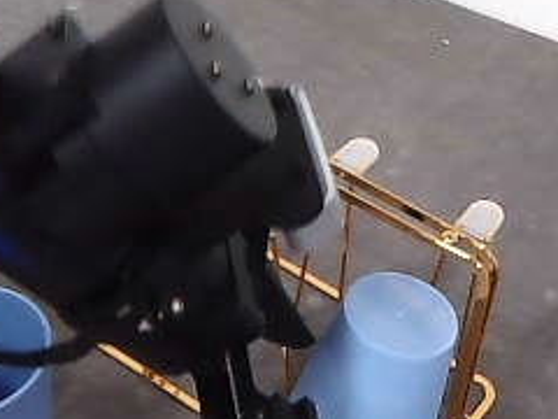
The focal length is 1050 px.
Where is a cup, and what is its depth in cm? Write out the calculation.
Pixel: (375, 380)
Edge pixels: (302, 376), (438, 411)
Apparent span = sqrt((438 - 302)**2 + (411 - 376)**2) = 140 px
Real span ~ 6.7 cm
Depth = focal length * real span / apparent span = 1050 * 6.7 / 140 = 50.2 cm
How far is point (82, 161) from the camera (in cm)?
32.6
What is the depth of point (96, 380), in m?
0.63
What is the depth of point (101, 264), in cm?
35.5
